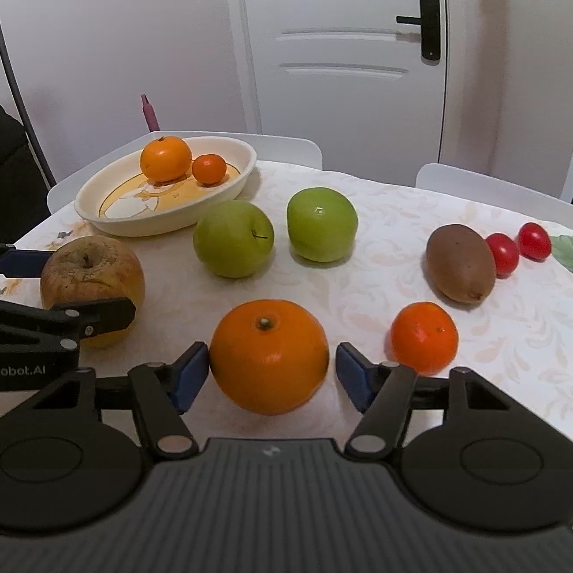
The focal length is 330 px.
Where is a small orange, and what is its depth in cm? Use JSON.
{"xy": [269, 349], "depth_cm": 12.3}
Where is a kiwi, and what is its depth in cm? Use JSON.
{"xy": [460, 259], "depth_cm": 18.3}
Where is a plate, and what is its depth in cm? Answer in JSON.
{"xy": [120, 202], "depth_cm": 34.3}
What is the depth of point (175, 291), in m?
0.231
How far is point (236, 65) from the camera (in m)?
1.176
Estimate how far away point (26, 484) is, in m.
0.036
